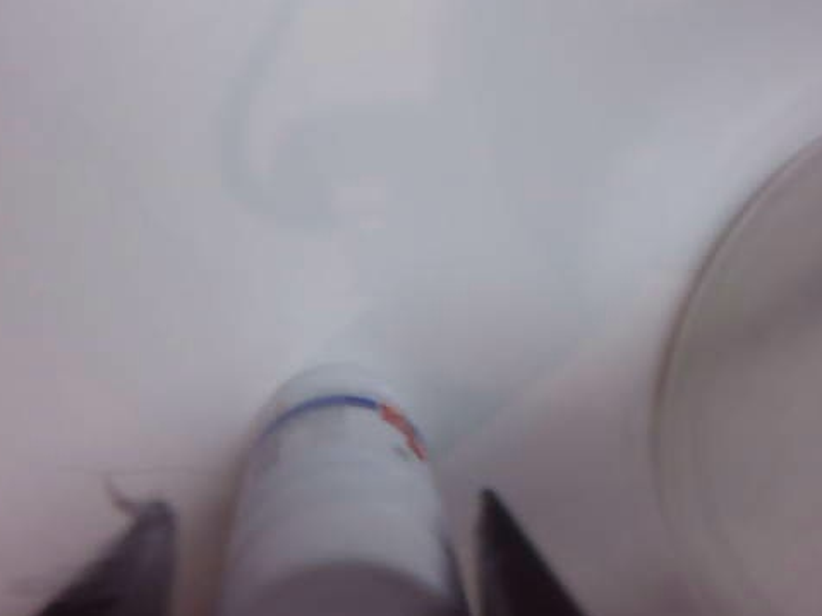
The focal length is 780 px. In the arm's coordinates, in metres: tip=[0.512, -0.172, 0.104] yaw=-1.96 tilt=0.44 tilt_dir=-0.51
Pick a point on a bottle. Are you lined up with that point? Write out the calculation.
Bottle: at (344, 481)
Where the gripper would land: (324, 528)
Error right in the picture ~ 0.002 m
Error up in the picture ~ 0.003 m
Picture right, in the arm's axes = (cos(yaw), sin(yaw)) = (cos(-1.96), sin(-1.96)) = (-0.379, -0.925)
Picture up, in the arm's axes = (-sin(yaw), cos(yaw)) = (0.925, -0.379)
Move = error right * picture right + error up * picture up = 0.002 * (-0.379, -0.925) + 0.003 * (0.925, -0.379) = (0.002, -0.003) m
Goal = tip + move = (0.512, -0.172) + (0.002, -0.003) = (0.514, -0.175) m
Length of the move = sqrt(0.002**2 + (-0.003)**2) = 0.004 m
Lined up (within 0.02 m)? 0.004 < 0.02, so yes
